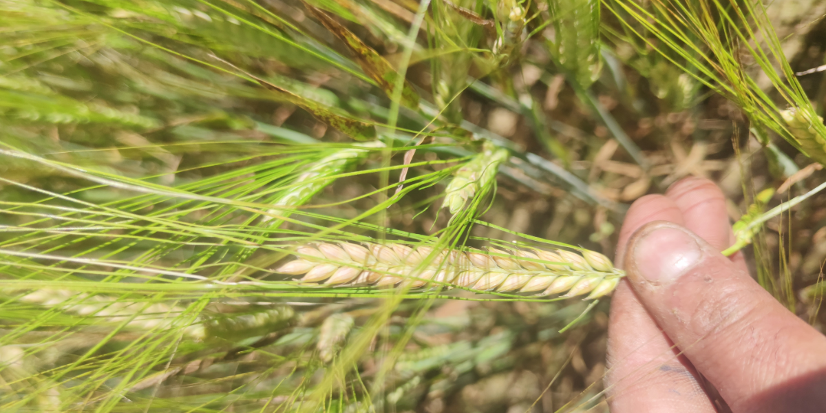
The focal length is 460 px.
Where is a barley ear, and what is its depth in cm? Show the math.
Position in the image: (473, 177)
Endpoints: (445, 207), (500, 149)
Size in pixels = sqrt((500 - 445)**2 + (207 - 149)**2) = 80 px
Physical size ~ 2.3 cm
Depth = focal length * physical size / size in pixels = 460 * 2.3 / 80 = 13.2 cm
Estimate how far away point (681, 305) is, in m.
0.136
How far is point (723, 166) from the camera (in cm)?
18.9
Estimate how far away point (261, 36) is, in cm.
13.0
